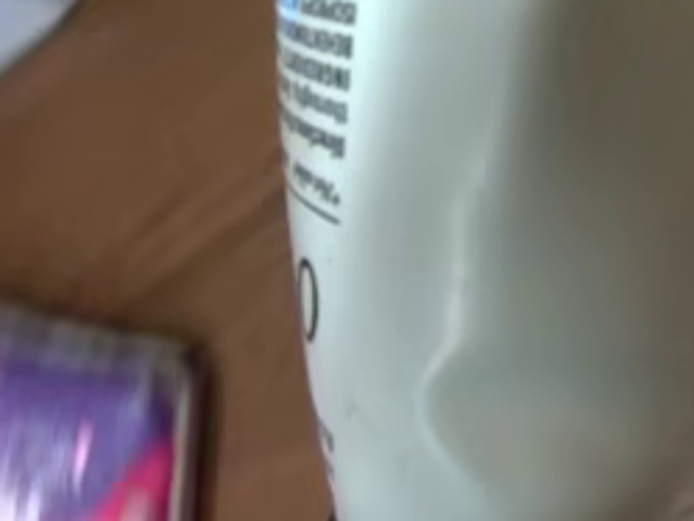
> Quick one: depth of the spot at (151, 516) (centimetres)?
37.7 cm
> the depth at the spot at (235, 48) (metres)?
0.382 m
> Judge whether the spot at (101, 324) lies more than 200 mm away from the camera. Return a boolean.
True
